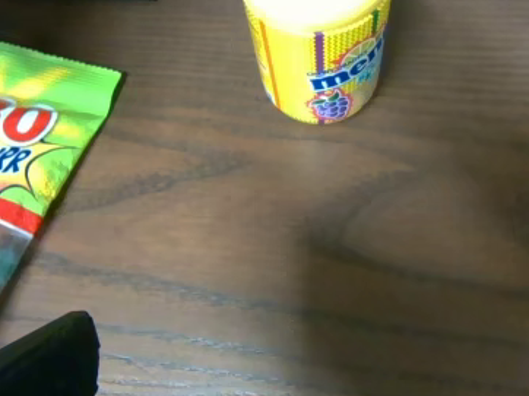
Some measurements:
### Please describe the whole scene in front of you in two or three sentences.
A brown wood-grain surface fills most of the view, with a yellow container decorated with fruit pictures near the top. A bright green packet with red and white lettering lies at the left edge. A black object, probably part of my gripper, pokes in at the bottom left corner.

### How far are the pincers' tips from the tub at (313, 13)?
0.106 meters

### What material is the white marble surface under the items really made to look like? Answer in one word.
Wood

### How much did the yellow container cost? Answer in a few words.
Can't tell from the photo.

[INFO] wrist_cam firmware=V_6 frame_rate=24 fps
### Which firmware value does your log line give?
The log line gives the firmware as V_6.

